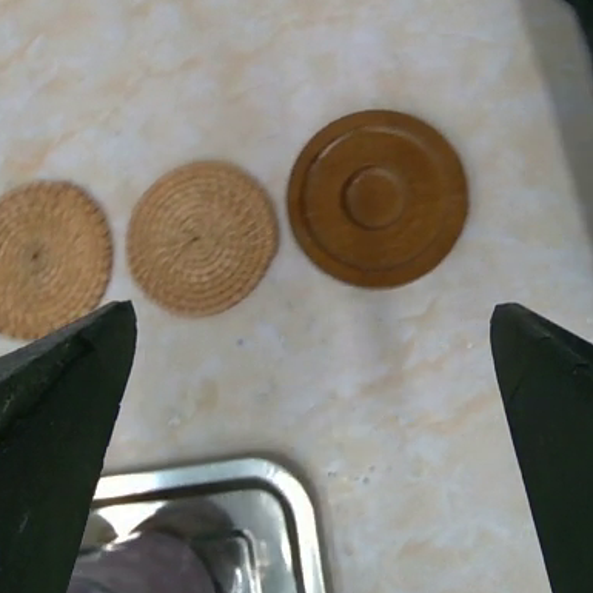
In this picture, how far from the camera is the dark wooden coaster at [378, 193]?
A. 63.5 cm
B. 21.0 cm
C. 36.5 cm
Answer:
C. 36.5 cm
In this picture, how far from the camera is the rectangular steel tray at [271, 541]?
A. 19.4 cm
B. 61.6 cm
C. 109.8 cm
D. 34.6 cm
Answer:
D. 34.6 cm
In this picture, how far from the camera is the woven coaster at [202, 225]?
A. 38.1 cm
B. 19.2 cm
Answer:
A. 38.1 cm
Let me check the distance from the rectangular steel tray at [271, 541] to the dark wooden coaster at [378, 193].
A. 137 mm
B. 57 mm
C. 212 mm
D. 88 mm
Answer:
C. 212 mm
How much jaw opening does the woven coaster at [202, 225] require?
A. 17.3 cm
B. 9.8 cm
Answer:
B. 9.8 cm
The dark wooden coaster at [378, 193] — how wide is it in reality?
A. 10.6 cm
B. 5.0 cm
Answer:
A. 10.6 cm
